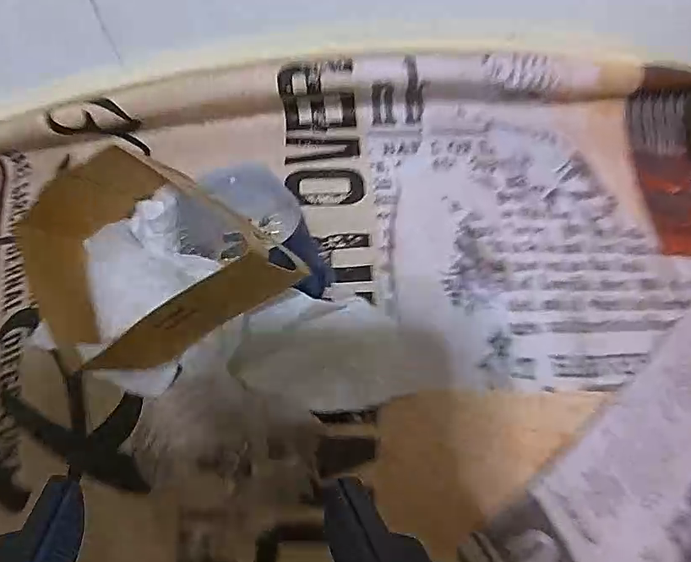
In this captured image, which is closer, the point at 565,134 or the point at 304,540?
the point at 304,540

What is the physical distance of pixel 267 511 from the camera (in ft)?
0.540

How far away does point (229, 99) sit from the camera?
0.272m

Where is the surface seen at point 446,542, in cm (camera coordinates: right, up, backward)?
(3.8, -8.4, -15.7)

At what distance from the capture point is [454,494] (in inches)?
6.59

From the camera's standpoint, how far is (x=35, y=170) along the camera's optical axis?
28.7 cm

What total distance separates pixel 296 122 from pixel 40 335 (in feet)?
0.583

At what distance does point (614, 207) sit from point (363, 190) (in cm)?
13.3

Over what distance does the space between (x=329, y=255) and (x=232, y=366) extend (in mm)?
66

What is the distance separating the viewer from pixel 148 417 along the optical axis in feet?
0.610

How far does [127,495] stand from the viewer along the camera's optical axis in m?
0.167

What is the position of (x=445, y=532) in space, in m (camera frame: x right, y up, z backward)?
(0.038, -0.081, -0.160)

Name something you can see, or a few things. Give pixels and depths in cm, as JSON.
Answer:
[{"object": "open cardboard sleeve", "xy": [165, 319], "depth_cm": 14.5}]

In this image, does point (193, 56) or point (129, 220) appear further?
point (193, 56)

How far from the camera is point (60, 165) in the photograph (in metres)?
0.287

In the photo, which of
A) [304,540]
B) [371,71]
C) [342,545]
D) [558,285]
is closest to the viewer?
[342,545]

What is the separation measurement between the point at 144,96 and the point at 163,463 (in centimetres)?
20.3

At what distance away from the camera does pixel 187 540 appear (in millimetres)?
158
